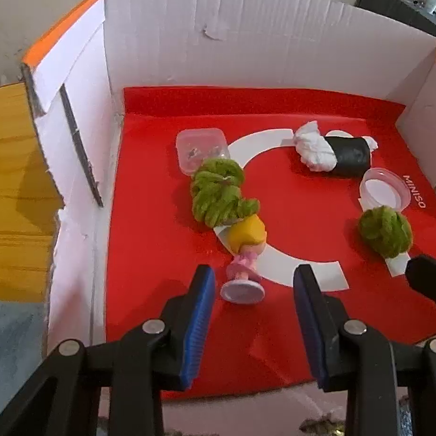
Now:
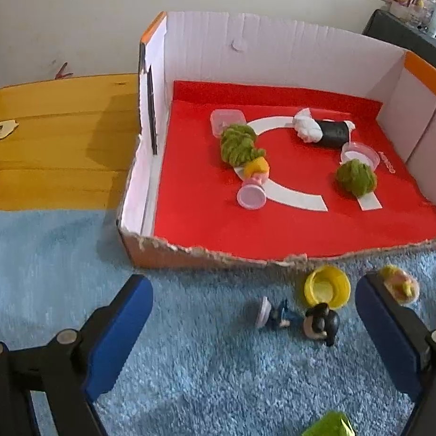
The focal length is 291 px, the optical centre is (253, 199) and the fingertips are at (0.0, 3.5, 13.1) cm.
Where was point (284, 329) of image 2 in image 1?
out of view
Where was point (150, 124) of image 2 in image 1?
[84, 171]
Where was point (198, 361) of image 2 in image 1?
out of view
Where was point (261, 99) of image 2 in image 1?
[248, 106]
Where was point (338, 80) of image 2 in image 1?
[353, 77]
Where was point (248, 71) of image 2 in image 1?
[229, 66]
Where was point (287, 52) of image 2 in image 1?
[285, 39]
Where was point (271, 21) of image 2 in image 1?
out of view
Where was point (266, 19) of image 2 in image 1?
out of view
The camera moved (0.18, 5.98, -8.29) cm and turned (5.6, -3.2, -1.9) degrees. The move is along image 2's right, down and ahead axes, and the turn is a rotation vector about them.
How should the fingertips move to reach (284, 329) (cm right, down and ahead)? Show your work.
In image 1: out of view, so can't triangulate
Depth ≈ 16.9 cm
Right of the camera ≈ 1.9 cm
Down from the camera ≈ 8.1 cm
Offset = (right, down, depth) - fingertips = (1.9, 8.1, 16.9) - (0.0, 3.5, 13.1) = (1.9, 4.6, 3.8) cm
Between the fingers? no
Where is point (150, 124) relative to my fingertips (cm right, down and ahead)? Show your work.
In image 1: (84, 171)
Lens distortion: significant, but it mostly cancels in the depth
With the camera's turn undone = (84, 171) rotated by (-5.6, 3.2, 1.9) degrees = (106, 195)
Parallax in y = 195 - 124 = 71 px
Pixels from centre = 195 - 199 = -4 px
Depth = (focal length × move down - pixels from centre × move ahead) / parallax = (291 × 5.98 - (-4) × (-8.29)) / 71 = (1740.18 - 33.16) / 71 = 1707.02 / 71 = 24.0 cm
Right of the camera ≈ -9.1 cm
Down from the camera ≈ -6.6 cm
Offset = (right, down, depth) - fingertips = (-9.1, -6.6, 24.0) - (0.0, 3.5, 13.1) = (-9.1, -10.1, 10.9) cm
Between the fingers? no
